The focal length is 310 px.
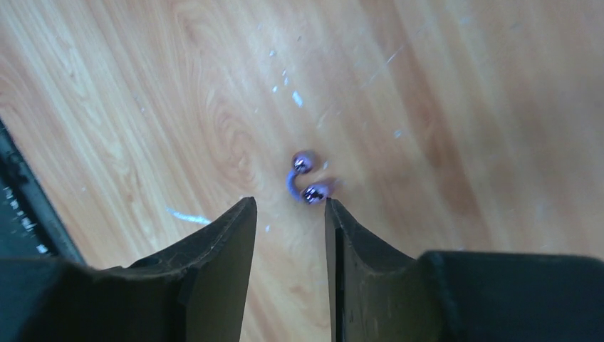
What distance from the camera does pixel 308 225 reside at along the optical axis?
0.179m

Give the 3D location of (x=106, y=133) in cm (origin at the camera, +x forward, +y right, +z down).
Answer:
(20.2, -12.8, -2.4)

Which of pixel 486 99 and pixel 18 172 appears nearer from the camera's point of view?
pixel 486 99

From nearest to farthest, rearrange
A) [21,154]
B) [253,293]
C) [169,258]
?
[169,258]
[253,293]
[21,154]

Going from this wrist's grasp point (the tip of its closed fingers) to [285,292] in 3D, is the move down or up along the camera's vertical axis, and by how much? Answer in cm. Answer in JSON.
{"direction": "down", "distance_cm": 6.1}

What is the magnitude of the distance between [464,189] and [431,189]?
0.58 inches

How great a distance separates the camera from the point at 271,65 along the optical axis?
0.528ft

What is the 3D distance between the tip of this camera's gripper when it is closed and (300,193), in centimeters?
2.7

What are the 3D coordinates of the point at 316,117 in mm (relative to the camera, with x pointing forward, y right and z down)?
(162, 9, -27)

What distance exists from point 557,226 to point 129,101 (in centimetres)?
24.4

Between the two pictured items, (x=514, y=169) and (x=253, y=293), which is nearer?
(x=514, y=169)

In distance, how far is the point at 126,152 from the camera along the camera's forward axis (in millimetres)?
201

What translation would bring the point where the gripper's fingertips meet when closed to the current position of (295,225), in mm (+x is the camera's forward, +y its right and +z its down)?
(32, 4, 15)

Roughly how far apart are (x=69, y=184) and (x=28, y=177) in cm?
4.5

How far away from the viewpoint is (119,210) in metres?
0.215

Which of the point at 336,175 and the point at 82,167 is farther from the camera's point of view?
the point at 82,167

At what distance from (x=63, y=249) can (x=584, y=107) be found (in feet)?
1.145

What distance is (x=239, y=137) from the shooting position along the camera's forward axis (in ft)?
0.579

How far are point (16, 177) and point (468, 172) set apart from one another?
1.043 ft

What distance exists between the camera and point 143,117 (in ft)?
0.626

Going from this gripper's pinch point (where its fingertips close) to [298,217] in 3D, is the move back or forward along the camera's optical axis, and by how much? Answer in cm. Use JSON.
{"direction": "forward", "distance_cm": 3.0}

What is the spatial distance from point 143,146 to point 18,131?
0.110 metres

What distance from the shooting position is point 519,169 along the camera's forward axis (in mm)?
142

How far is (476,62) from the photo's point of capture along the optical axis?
0.446 ft

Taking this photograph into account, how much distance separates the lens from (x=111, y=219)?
0.721ft

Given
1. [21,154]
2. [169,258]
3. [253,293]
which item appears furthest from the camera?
[21,154]

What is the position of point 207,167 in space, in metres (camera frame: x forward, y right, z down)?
(0.187, -0.056, -0.001)
